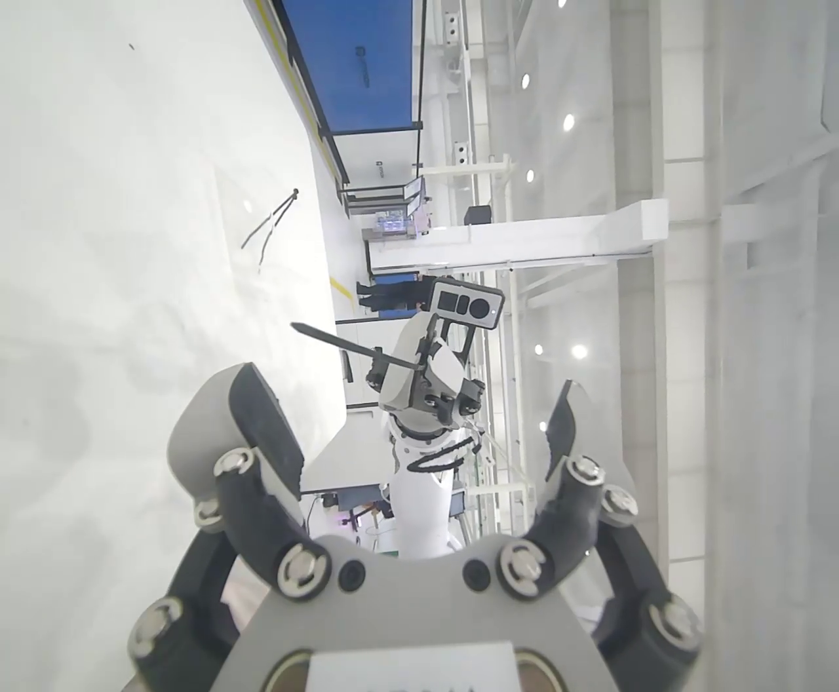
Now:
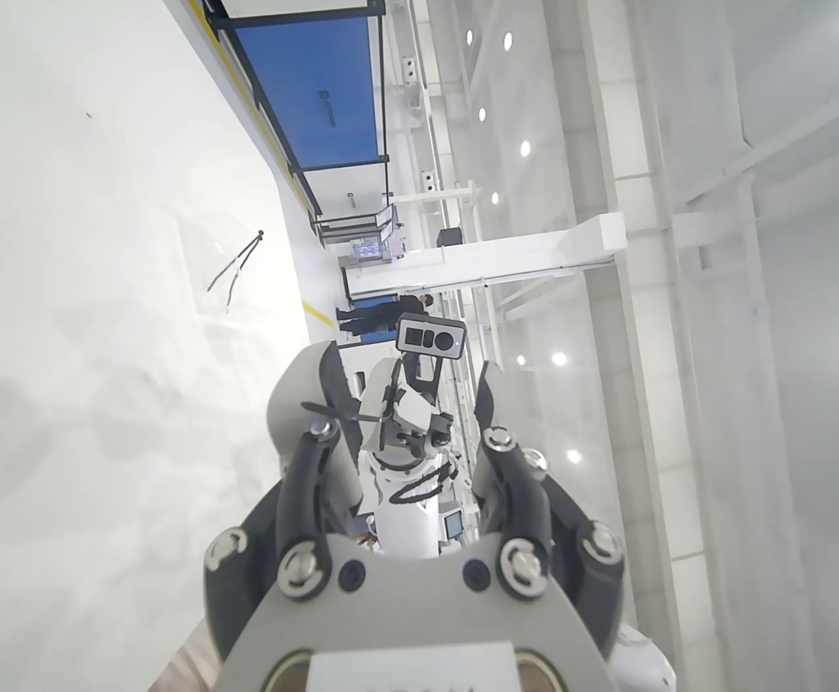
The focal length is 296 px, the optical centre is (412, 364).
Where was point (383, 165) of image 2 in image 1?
[415, 132]
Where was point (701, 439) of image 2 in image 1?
[718, 445]
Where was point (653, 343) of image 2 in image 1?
[681, 343]
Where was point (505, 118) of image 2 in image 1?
[550, 87]
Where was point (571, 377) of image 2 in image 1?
[590, 371]
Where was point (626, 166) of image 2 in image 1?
[679, 147]
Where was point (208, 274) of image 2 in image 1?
[243, 231]
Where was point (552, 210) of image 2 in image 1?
[591, 192]
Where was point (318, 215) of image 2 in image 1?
[345, 183]
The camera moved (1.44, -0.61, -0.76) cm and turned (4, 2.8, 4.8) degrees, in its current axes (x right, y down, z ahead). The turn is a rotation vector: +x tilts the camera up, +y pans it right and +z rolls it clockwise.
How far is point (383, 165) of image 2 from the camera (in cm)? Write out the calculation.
Same point in image 1: (415, 132)
Lens distortion: small
Without the rotation = (415, 132) rotated by (-4, -2.8, -4.8) degrees = (383, 164)
Disparity in y = 164 − 165 = -1 px, too small to triangulate
Depth by eye ≈ 294.2 cm
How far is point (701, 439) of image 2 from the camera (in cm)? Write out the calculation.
Same point in image 1: (718, 445)
Lens distortion: small
Without the rotation = (718, 445) rotated by (-4, -2.8, -4.8) degrees = (701, 438)
Disparity in y = 438 − 439 = -1 px, too small to triangulate
Depth by eye ≈ 286.9 cm
